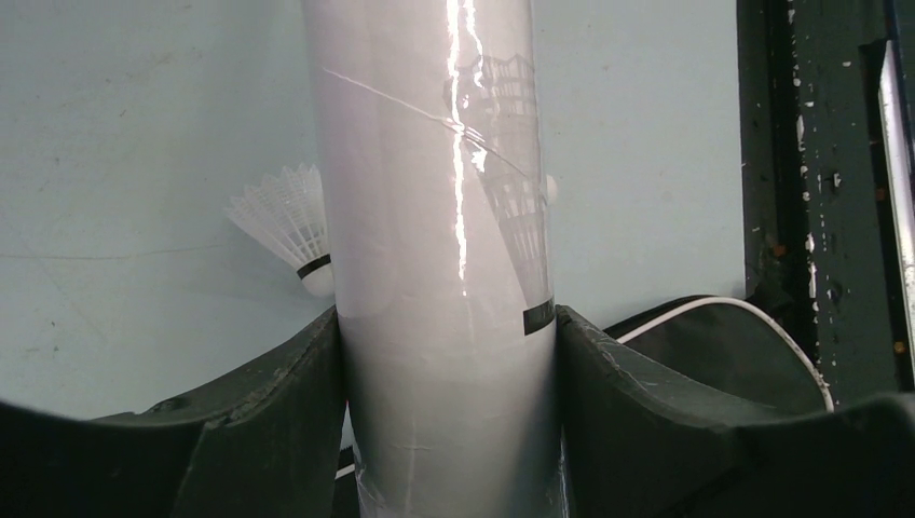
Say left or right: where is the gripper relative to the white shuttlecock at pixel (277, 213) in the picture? Right.
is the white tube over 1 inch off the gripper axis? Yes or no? Yes.
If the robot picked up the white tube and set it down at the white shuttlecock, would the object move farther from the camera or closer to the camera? Farther.
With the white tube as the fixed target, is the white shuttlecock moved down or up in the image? Up.
